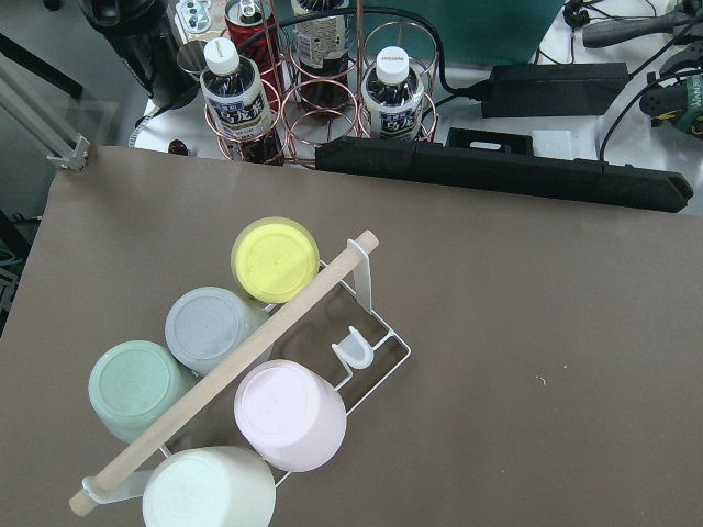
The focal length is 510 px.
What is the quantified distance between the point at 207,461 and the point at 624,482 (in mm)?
367

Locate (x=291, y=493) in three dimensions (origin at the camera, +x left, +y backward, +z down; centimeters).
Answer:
(5.4, -45.8, 20.4)

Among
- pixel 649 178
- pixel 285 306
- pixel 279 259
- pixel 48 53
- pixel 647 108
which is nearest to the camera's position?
pixel 285 306

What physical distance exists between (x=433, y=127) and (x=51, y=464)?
19.81 inches

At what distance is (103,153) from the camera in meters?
0.573

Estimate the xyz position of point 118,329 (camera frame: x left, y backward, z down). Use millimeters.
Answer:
(233, -509, 63)

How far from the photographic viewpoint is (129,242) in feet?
1.769

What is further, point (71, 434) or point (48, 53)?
point (48, 53)

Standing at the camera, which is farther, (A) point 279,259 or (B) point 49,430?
(B) point 49,430

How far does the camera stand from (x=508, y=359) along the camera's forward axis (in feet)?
1.616

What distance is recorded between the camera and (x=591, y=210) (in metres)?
0.540

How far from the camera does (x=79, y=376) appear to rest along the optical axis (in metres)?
0.495

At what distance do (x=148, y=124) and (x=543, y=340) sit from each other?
0.566 m

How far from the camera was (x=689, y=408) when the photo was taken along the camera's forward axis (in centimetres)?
47.4

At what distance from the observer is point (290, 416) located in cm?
32.7

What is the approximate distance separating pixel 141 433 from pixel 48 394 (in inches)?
8.47

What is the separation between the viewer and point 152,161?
56.9 cm

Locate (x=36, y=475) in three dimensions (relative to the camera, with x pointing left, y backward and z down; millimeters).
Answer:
(289, -466, 193)

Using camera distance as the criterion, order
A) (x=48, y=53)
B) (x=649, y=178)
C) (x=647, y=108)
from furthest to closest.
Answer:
(x=48, y=53) > (x=647, y=108) > (x=649, y=178)

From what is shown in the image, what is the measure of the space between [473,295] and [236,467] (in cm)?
28.5

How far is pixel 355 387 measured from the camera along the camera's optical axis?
48.8cm

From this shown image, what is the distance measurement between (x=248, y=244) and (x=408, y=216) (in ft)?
0.751

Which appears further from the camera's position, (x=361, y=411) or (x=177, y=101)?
(x=177, y=101)
